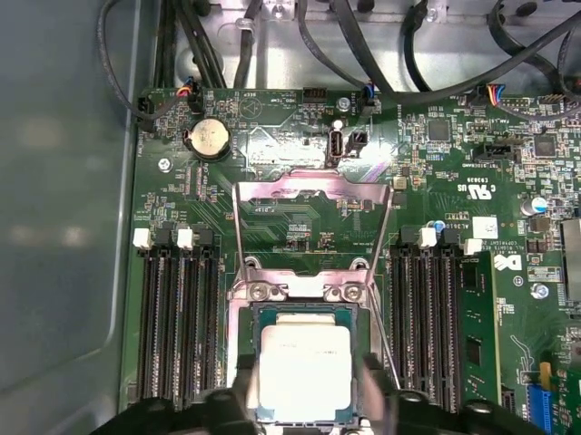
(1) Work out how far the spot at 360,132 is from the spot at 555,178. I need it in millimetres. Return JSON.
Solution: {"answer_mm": 109}
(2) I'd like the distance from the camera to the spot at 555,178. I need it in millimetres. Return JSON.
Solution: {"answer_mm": 192}
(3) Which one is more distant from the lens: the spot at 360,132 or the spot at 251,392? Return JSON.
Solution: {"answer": "spot at 360,132"}
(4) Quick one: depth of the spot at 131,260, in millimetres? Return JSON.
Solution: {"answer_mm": 181}
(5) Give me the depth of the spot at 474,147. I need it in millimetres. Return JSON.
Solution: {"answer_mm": 194}
